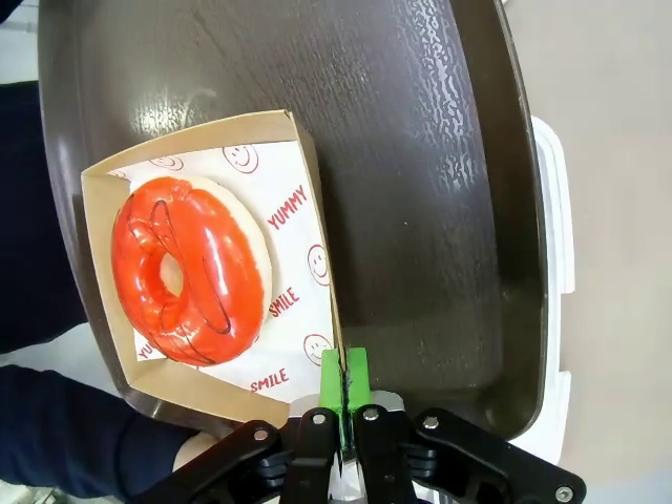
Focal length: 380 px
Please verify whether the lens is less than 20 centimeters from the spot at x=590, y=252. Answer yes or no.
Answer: No
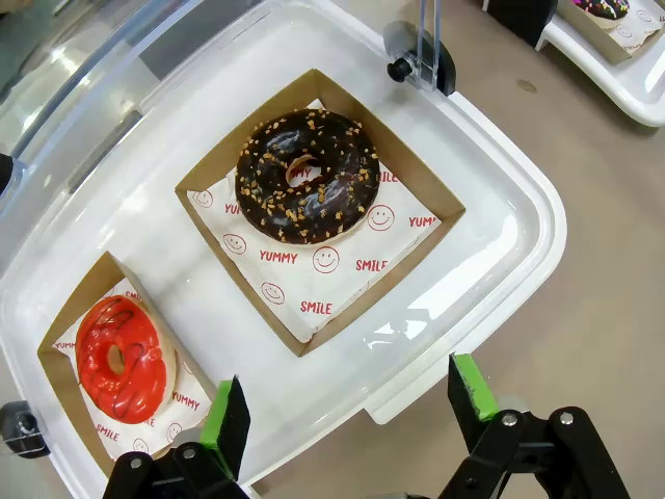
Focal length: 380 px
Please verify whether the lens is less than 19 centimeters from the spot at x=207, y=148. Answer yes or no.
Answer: No
